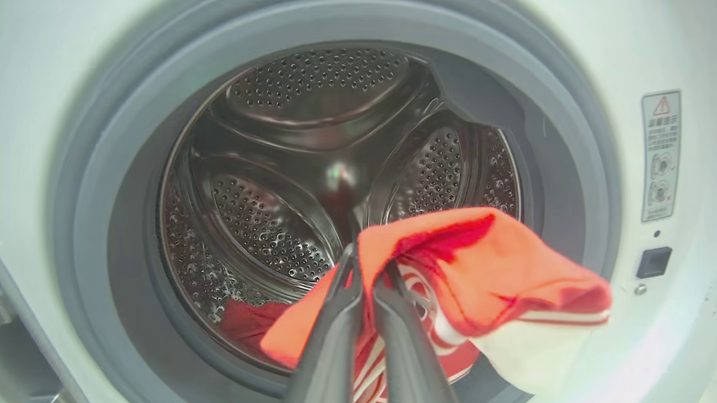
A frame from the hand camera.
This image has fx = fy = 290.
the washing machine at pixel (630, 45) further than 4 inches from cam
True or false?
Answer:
True
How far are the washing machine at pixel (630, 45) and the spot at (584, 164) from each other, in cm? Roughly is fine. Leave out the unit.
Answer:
6
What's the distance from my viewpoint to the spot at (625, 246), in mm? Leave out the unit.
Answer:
156
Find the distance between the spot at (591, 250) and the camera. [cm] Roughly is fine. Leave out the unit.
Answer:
15
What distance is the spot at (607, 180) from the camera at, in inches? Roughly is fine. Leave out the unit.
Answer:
6
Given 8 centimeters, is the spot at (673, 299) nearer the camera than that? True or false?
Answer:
False
